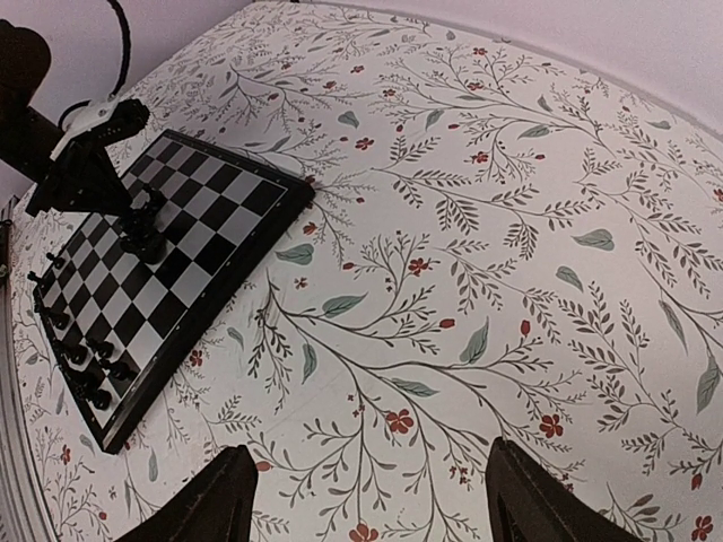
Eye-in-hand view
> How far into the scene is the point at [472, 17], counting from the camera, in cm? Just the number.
41.9
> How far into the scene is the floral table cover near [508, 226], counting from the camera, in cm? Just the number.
26.3
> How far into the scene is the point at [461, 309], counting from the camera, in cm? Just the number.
24.2
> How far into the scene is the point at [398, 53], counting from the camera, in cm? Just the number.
41.6
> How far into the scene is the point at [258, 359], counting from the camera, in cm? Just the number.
26.2
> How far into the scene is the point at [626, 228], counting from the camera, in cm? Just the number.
23.6
